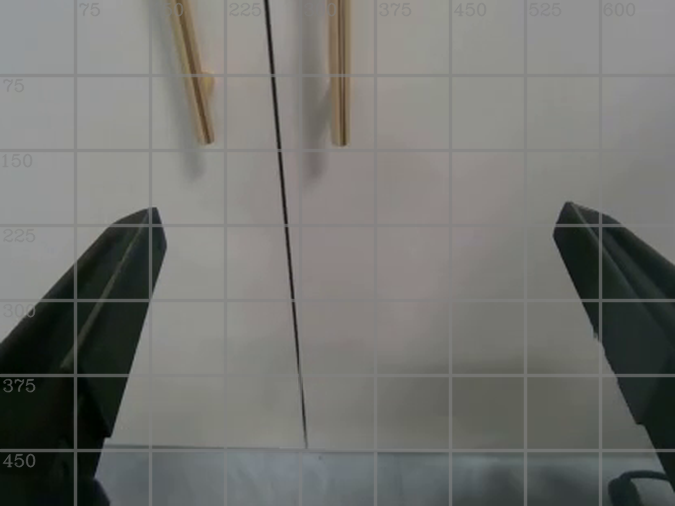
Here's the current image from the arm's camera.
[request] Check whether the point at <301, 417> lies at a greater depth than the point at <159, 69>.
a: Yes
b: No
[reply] a
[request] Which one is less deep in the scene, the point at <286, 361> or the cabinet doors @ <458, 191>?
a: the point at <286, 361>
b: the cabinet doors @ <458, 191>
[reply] b
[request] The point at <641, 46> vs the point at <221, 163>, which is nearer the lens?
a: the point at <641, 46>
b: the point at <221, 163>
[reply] a
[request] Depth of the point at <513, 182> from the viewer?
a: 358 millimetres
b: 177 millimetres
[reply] a
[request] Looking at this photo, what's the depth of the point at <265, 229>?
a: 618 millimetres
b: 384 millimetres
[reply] b
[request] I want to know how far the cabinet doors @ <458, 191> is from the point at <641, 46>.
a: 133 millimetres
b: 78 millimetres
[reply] a
